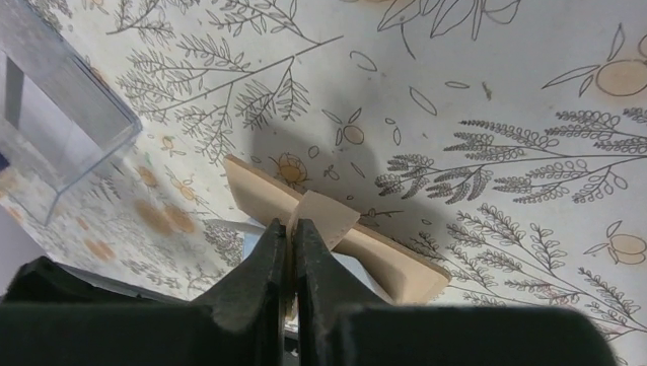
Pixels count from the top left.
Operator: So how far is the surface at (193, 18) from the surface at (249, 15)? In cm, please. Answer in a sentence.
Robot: The surface at (193, 18) and the surface at (249, 15) sit about 3.2 cm from each other.
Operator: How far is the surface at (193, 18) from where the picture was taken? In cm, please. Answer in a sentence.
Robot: The surface at (193, 18) lies at roughly 18.0 cm from the camera.
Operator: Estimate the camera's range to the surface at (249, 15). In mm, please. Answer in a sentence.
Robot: In this image, the depth of the surface at (249, 15) is roughly 165 mm.
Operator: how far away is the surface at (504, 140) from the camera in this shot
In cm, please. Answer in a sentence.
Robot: The estimated depth of the surface at (504, 140) from the camera is 14.6 cm.
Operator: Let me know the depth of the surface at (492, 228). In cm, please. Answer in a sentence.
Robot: The estimated depth of the surface at (492, 228) from the camera is 17.3 cm.
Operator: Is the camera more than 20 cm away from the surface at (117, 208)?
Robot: Yes
